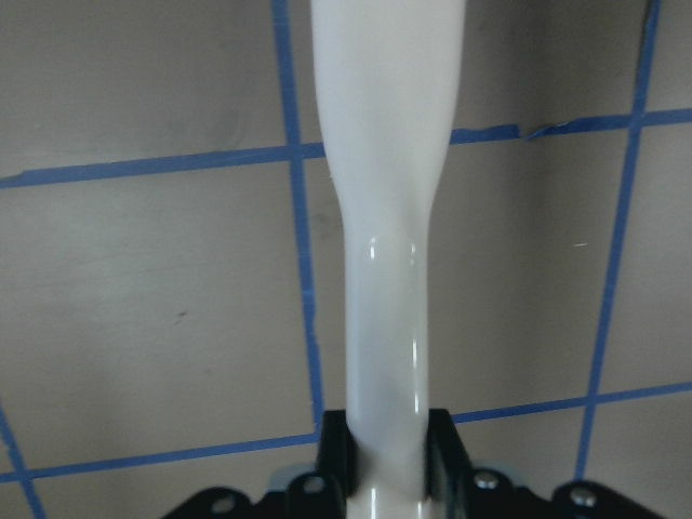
From where the picture was taken, pixel (119, 148) is about 0.320 meters away.
Pixel (614, 147) lies at roughly 0.355 meters from the camera.
The range from the camera to pixel (494, 207) is 0.363 meters.
Out of pixel (387, 230) and pixel (526, 390), closest to the camera is pixel (387, 230).
